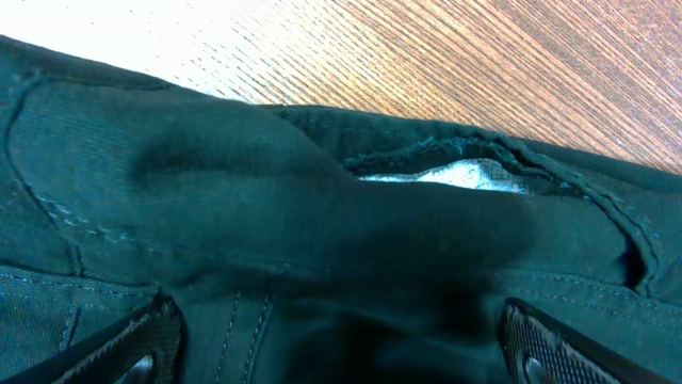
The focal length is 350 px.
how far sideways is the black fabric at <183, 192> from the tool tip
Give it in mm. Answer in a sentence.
The left-right offset of the black fabric at <183, 192> with respect to the end effector is 42 millimeters to the left.
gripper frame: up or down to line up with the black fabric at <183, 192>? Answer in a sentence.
To aim directly at the black fabric at <183, 192>, the end effector must shift, in its own frame, up.
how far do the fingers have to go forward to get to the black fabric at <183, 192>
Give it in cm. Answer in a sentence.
The along-axis distance from the fingertips to the black fabric at <183, 192> works out to 1.4 centimeters.
